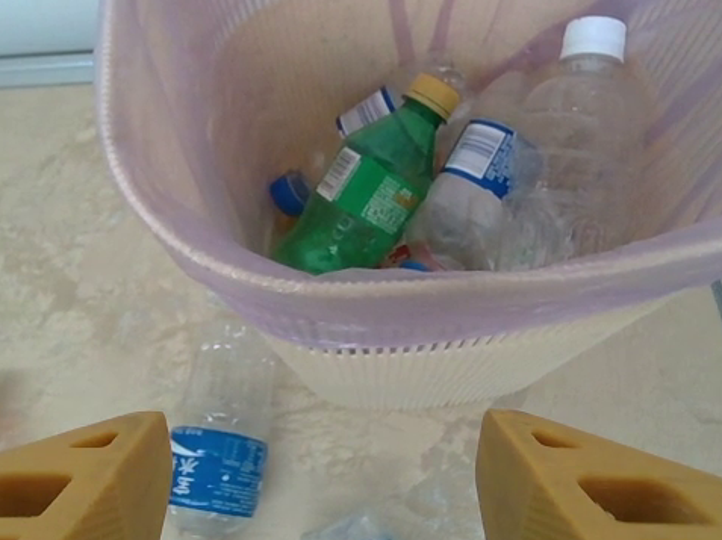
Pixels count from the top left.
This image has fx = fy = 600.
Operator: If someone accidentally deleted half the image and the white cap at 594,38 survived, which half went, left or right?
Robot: Left
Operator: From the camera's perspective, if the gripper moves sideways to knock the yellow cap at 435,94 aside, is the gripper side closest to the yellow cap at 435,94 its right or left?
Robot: Right
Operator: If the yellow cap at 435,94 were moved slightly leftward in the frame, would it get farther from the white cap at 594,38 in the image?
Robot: Yes
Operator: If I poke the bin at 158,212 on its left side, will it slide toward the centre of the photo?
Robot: Yes
